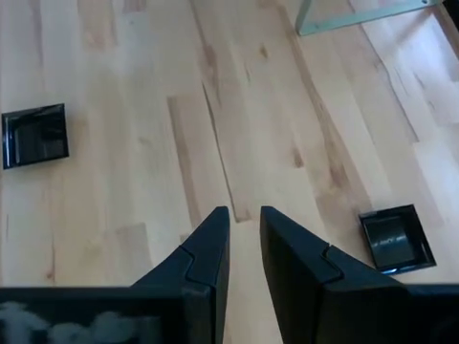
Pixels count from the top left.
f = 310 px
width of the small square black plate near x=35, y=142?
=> 2.4 inches.
